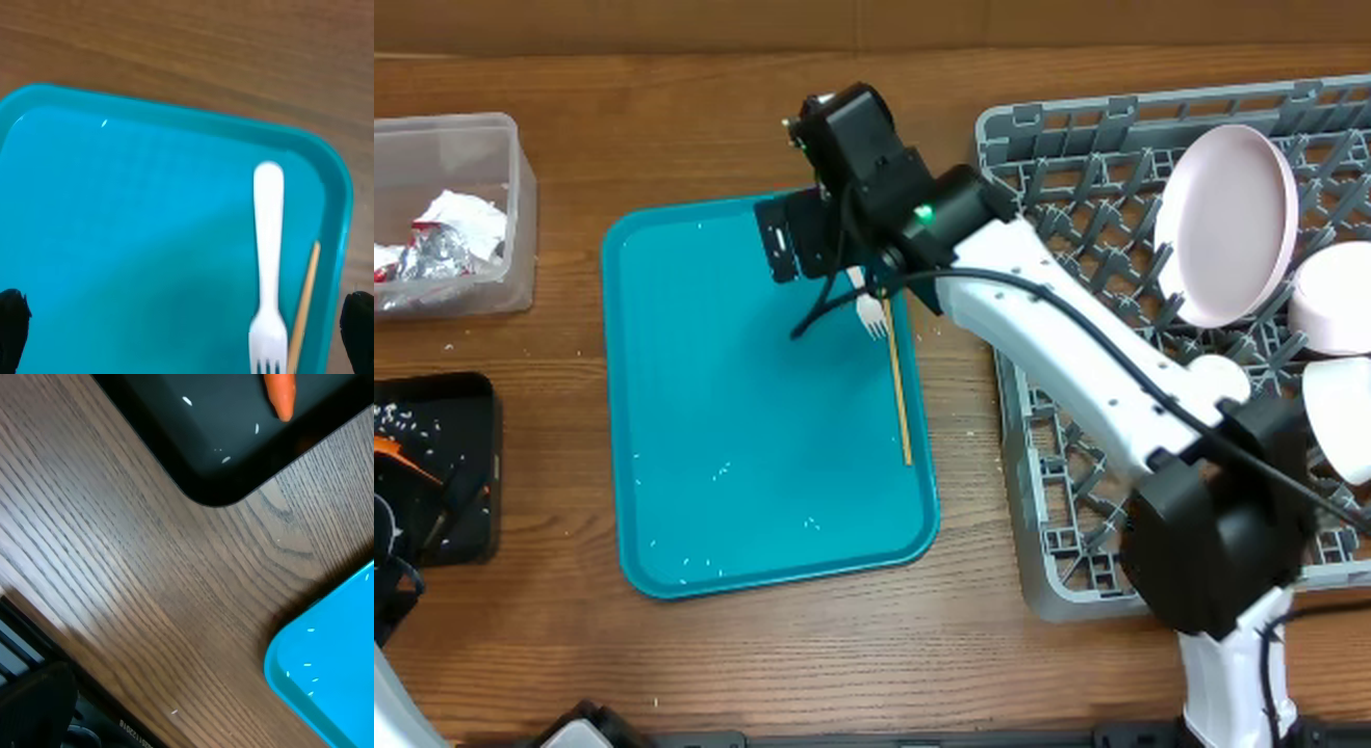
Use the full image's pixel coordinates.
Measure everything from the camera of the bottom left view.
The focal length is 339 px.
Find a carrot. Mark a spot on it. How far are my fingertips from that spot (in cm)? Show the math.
Where the fingertips would meet: at (233, 681), depth ≈ 9.5 cm
Carrot: at (282, 393), depth ≈ 19.1 cm
Forward = object depth − fingertip depth = 19.1 − 9.5 = 9.6 cm
Right of the fingertips ≈ 2.7 cm
Down from the fingertips ≈ -13.0 cm
Distance = √(forward² + right² + down²) = √(9.6² + 2.7² + (-13.0)²) = 16.4 cm
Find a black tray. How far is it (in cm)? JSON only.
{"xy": [214, 436], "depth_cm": 21.0}
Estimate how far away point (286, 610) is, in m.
0.275
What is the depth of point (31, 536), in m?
0.223
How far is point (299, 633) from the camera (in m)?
0.280
